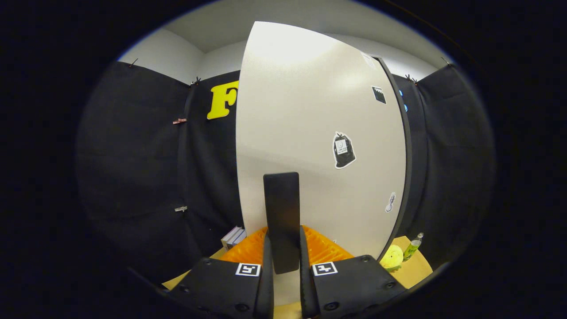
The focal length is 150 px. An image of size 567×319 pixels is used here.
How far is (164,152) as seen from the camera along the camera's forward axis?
71.9cm

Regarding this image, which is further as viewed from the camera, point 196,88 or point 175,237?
point 196,88

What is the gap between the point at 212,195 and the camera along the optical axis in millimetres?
844

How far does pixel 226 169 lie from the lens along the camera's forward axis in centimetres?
85.8

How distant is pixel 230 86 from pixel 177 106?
0.460m

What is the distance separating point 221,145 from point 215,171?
19.4 centimetres

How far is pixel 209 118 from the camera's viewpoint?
34.20 inches

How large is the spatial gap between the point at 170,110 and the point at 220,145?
0.548 metres

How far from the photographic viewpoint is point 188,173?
84.2 cm

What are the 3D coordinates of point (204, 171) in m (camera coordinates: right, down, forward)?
(-0.537, 0.045, 0.848)

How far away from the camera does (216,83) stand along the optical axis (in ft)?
2.804

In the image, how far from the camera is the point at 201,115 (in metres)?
0.863

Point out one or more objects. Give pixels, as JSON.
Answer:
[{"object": "cabinet door", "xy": [319, 146]}]

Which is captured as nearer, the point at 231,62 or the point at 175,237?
the point at 175,237

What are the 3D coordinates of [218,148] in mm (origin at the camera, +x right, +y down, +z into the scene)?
(-445, -124, 866)

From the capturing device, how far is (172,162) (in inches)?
30.75

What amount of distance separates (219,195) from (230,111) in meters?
0.633
